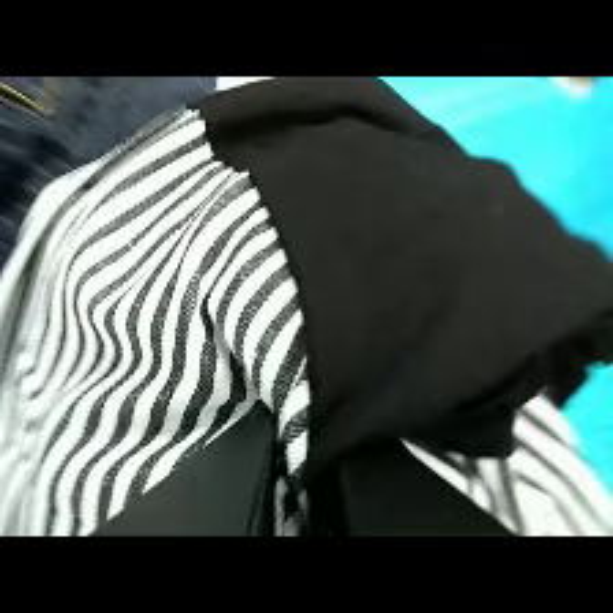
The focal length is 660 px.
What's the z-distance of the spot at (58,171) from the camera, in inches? ~18.0 inches
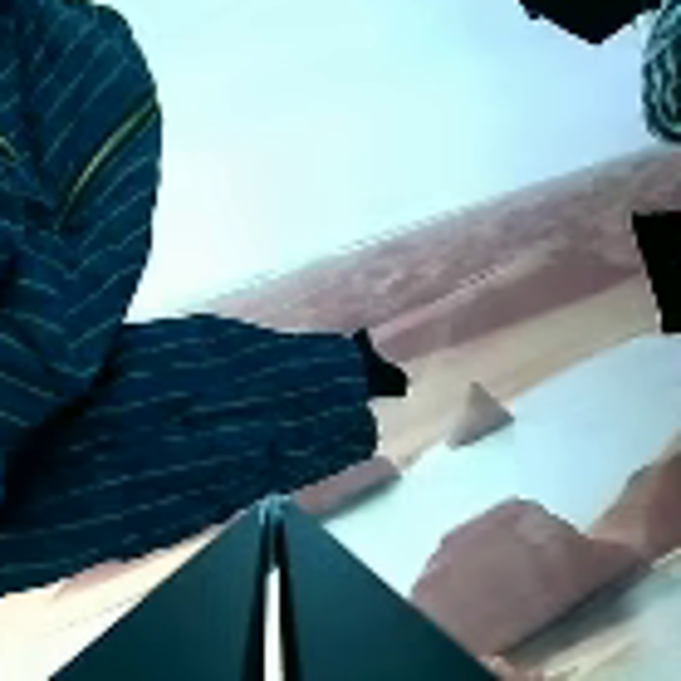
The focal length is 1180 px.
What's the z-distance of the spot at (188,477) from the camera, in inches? ~22.9 inches
